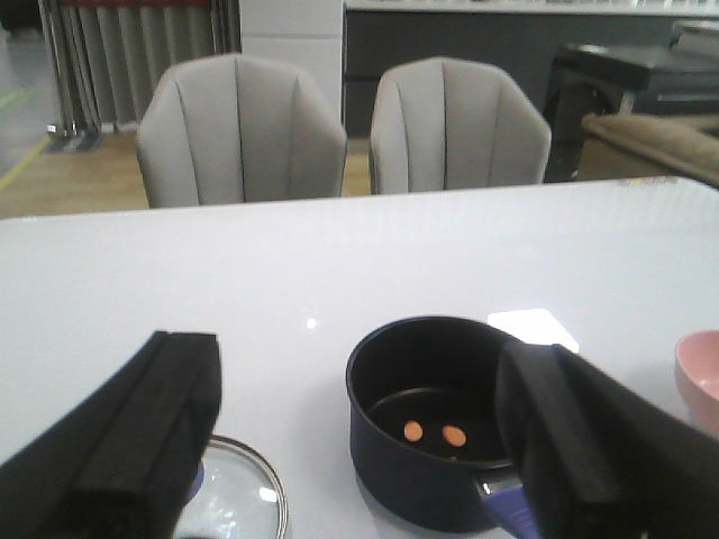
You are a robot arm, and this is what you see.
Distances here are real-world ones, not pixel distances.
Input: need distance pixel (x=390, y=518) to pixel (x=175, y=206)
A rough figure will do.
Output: 103 centimetres
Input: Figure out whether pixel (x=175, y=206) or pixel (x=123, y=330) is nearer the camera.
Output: Pixel (x=123, y=330)
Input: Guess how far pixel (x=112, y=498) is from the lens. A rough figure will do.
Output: 7 centimetres
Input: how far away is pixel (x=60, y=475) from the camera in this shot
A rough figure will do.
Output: 7 centimetres
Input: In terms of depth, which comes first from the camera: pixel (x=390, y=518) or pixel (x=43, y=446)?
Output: Pixel (x=43, y=446)
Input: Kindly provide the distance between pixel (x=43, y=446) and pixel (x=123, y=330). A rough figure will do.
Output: 60 centimetres
